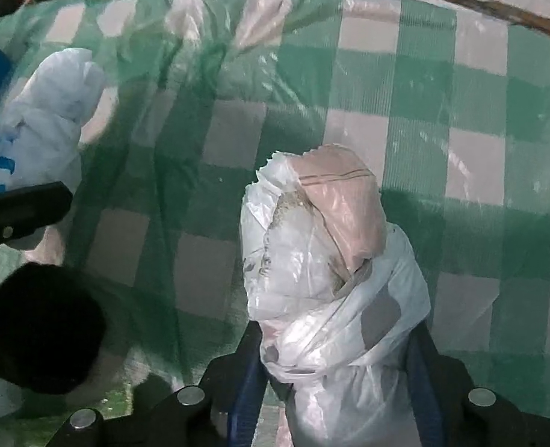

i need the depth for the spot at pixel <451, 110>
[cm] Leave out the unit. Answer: 15.7
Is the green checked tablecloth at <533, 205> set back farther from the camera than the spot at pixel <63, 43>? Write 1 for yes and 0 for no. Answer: 0
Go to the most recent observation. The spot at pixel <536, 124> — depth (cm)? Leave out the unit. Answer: 14.7
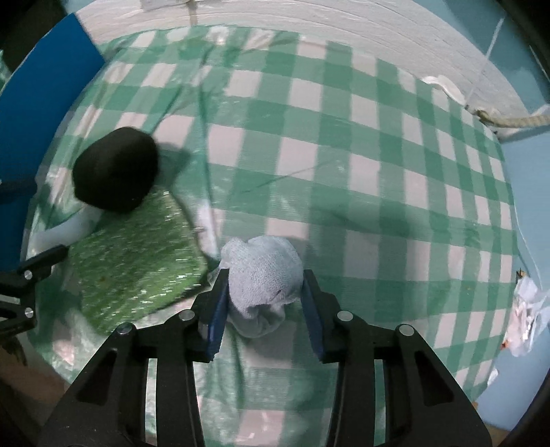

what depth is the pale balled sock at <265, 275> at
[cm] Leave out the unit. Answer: 9.8
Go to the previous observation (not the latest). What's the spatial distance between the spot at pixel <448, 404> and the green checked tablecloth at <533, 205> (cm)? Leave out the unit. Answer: 12.2
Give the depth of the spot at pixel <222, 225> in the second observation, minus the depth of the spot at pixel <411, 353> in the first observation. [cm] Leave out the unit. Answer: 4.4
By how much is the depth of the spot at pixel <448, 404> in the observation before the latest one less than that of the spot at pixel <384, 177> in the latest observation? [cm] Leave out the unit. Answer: 8.0
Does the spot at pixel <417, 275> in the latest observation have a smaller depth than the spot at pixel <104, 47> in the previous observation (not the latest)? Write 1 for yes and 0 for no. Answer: 1
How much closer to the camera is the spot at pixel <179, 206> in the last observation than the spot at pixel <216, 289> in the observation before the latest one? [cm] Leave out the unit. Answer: 2.6
